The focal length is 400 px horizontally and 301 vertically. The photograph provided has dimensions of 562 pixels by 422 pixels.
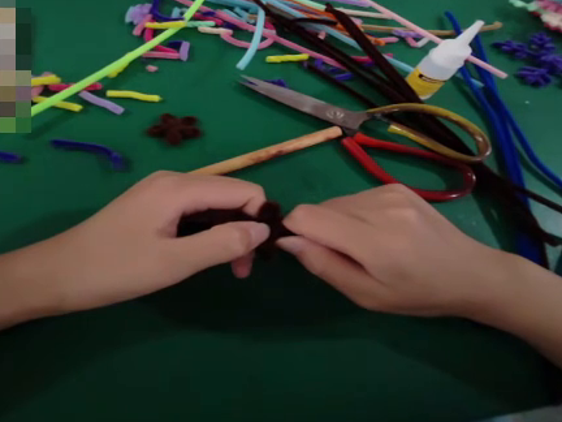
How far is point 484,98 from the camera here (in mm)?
346

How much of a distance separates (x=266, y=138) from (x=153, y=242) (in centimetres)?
14.4

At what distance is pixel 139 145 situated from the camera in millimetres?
273

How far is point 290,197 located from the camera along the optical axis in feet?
0.905

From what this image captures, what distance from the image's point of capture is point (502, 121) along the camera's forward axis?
334 mm

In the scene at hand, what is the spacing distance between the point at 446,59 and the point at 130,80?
24.9 cm

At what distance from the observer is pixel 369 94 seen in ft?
1.049

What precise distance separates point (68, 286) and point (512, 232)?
26.7 centimetres

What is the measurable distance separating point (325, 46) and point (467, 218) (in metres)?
0.223

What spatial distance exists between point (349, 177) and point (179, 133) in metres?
0.127

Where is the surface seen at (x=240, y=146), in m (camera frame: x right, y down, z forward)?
(-0.030, -0.059, 0.288)

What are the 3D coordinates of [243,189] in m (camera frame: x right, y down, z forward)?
(-0.018, -0.014, 0.206)

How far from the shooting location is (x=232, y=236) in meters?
0.185

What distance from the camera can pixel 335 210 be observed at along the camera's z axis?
20.2 centimetres

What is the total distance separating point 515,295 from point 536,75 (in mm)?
303

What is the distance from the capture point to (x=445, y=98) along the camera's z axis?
348mm

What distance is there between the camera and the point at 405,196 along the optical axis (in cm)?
21.9

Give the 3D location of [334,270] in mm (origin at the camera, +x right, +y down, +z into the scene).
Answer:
(25, 34, 205)
